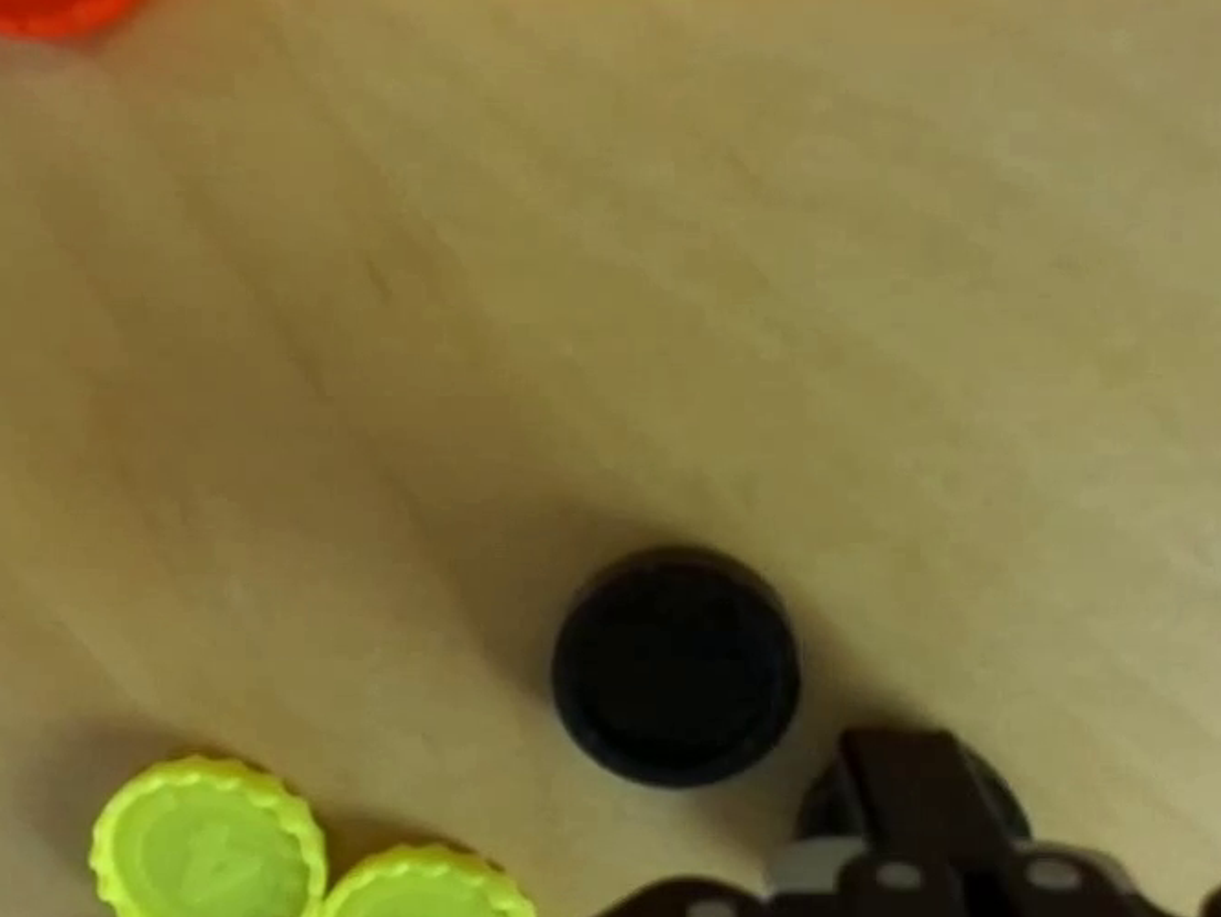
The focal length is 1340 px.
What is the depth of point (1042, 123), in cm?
14.3
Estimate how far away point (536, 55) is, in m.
0.143
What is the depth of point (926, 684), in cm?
17.2
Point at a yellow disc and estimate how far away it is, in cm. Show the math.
Location: (211, 868)
Edges: (92, 841), (326, 876)
Apparent size = sqrt((326 - 92)**2 + (876 - 841)**2) = 237 px
Actual size ~ 3.2 cm
Depth = focal length * actual size / apparent size = 1340 * 3.2 / 237 = 18.1 cm
